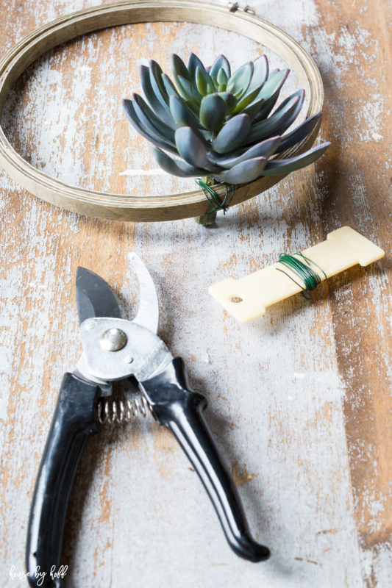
Length of the succulent rosette (longest side)? (Unit: centimeters) Round it. Write numbers in words.
twelve centimetres
Work out how far the black handle seen at (x=202, y=453) is from the camera's viewpoint. (Unit: centimeters) Round it. Write numbers in words.
forty-three centimetres
The coil spring seen at (x=121, y=409) — how wide is it in reality? (Unit: centimeters) Round it. Write numbers in words.
one centimetre
